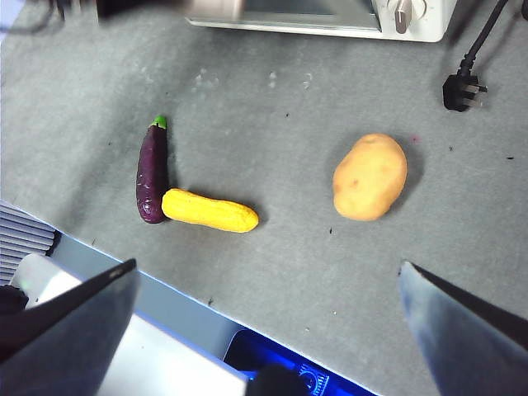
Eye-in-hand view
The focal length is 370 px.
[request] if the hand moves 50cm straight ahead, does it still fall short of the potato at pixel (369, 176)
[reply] no
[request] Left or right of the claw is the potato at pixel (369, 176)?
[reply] right
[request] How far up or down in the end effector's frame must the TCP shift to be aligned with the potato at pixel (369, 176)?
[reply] down by 3.7cm
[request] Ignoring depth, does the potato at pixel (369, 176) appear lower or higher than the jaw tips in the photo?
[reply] higher
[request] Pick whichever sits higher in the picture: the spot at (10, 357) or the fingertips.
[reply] the fingertips
